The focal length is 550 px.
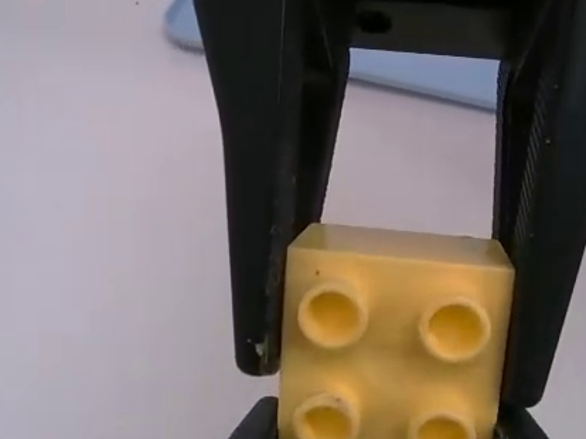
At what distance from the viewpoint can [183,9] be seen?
0.547 metres

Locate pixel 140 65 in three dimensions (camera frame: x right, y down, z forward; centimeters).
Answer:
(-13.1, -13.4, 50.5)

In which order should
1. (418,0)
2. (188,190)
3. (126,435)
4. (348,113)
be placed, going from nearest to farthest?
(418,0)
(126,435)
(188,190)
(348,113)

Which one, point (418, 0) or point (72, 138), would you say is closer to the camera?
point (418, 0)

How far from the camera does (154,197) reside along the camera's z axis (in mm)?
416

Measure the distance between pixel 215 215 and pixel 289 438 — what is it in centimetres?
33.2

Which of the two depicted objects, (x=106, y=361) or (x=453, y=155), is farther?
(x=453, y=155)

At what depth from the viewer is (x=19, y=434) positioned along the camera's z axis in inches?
12.42

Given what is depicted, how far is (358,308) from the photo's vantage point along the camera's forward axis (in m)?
0.073

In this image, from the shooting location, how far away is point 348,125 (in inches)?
18.48

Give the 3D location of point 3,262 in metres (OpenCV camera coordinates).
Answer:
(-0.184, 0.028, 0.381)

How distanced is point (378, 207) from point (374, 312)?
34.8 centimetres

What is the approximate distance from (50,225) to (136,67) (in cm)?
17.4

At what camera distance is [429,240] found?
0.270 ft

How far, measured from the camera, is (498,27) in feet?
0.353

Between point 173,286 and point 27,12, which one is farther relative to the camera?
point 27,12

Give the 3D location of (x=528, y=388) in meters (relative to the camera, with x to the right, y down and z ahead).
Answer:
(0.032, 0.023, 0.072)

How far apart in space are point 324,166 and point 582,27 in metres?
0.055

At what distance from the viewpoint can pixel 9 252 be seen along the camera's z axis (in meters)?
0.385

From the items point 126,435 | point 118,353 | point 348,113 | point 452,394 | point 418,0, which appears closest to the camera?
point 452,394

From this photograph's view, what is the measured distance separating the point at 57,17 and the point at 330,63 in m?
0.514

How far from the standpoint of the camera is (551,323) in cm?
6.9

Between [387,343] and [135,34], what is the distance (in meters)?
0.517
